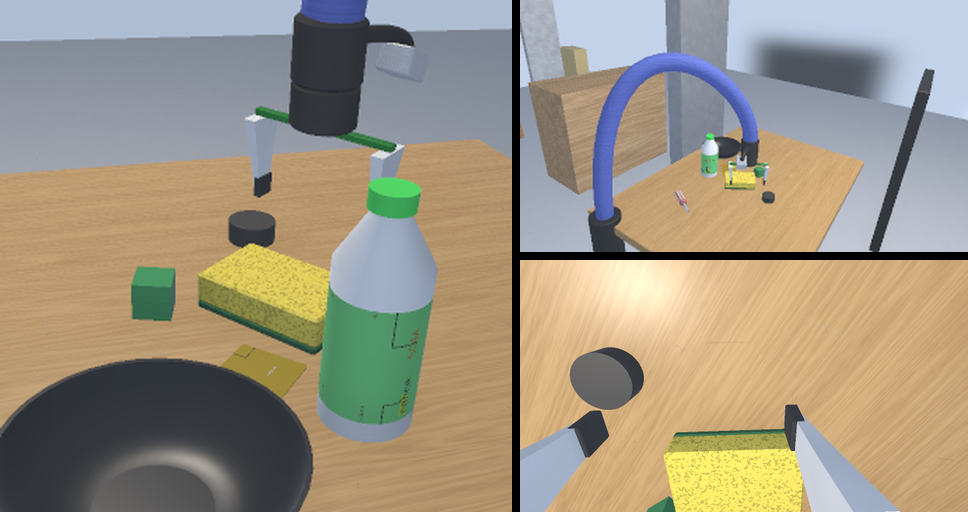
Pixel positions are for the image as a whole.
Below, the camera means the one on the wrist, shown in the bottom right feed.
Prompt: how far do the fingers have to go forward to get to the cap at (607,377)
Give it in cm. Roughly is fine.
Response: 4 cm

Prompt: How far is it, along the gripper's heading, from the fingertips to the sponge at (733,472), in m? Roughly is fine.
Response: 0.02 m

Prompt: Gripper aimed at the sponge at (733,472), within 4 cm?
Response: no

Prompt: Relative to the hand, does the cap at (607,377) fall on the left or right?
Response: left

